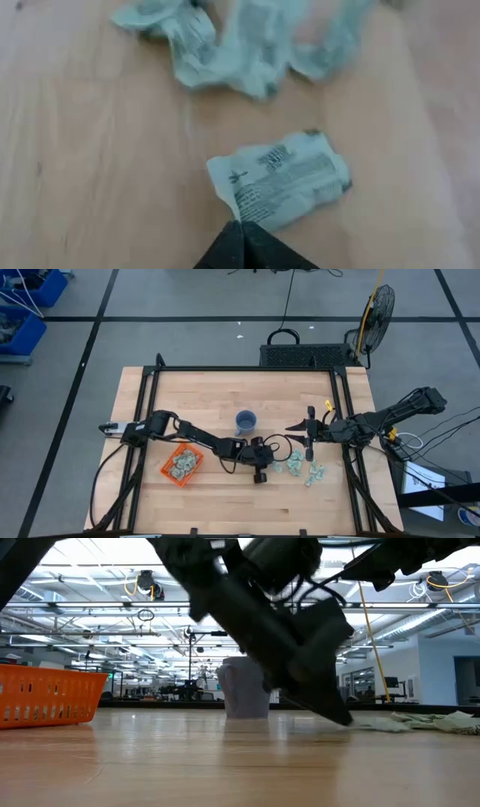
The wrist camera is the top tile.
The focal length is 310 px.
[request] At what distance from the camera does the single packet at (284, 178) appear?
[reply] 4.6 inches
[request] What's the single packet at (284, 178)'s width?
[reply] 1.2 inches
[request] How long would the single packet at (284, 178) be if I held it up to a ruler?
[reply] 1.9 inches
